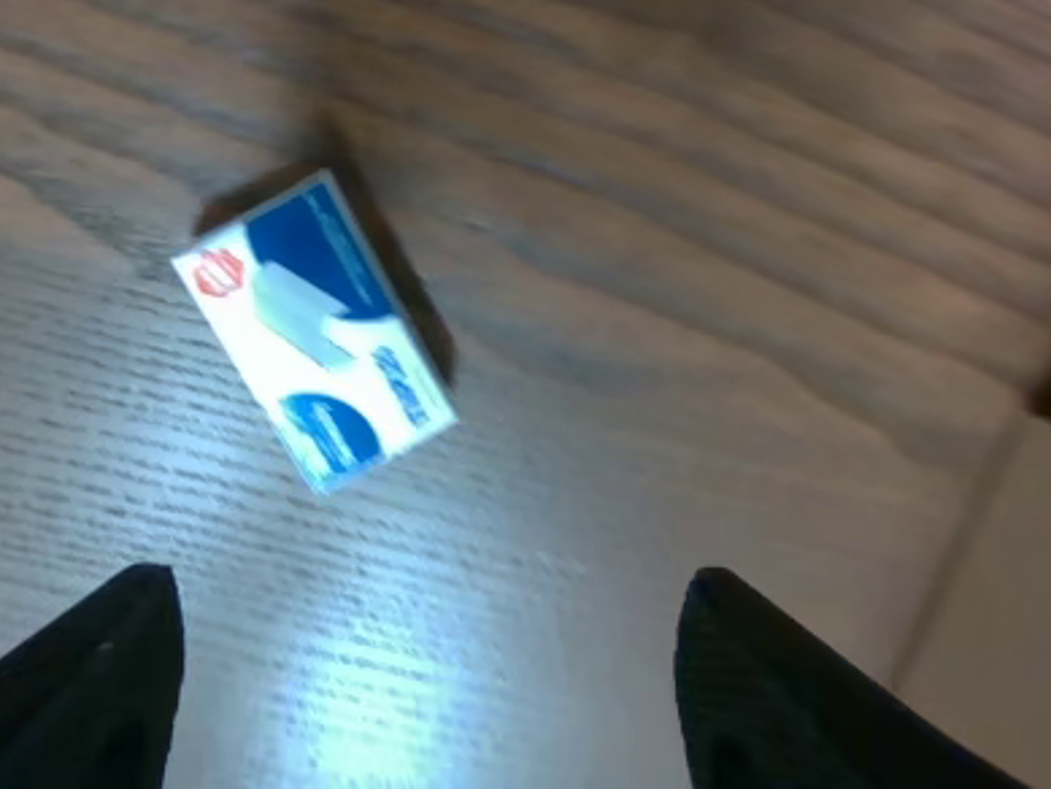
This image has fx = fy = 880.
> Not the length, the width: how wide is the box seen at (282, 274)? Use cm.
about 3.1 cm
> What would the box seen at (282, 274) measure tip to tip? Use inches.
about 2.0 in
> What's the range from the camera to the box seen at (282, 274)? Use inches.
about 6.1 in
